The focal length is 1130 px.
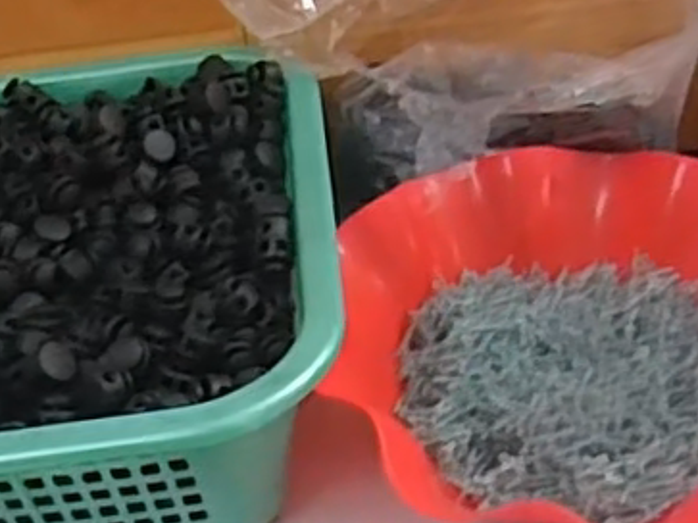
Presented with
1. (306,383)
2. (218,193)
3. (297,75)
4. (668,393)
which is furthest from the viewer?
(297,75)

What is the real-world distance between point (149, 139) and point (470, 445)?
219mm

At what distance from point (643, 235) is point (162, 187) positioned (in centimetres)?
22.9

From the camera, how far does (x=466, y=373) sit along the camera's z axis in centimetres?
48.8

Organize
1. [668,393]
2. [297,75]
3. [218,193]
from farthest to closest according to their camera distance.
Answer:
[297,75]
[218,193]
[668,393]

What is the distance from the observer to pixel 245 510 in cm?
44.9

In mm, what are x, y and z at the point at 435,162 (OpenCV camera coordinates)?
(39, -45, 519)

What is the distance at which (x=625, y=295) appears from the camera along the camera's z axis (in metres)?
0.515

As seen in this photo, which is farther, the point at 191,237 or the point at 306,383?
the point at 191,237

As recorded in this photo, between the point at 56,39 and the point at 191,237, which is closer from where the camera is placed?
the point at 191,237

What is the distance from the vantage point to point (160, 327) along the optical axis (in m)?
0.453

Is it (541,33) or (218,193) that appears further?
(541,33)

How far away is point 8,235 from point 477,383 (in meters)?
0.220

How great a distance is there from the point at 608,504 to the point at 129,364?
0.191 meters

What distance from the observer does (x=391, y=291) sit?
1.716 ft

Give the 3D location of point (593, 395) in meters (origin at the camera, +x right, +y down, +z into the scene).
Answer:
(0.101, 0.055, 0.465)

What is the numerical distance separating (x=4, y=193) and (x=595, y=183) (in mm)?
280

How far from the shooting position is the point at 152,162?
1.764 feet

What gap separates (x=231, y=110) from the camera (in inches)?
21.90

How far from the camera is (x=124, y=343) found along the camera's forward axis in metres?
0.442

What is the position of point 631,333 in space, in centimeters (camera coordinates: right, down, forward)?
(12.4, 3.2, 49.8)

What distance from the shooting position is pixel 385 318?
1.699 feet

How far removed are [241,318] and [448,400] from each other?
0.098m
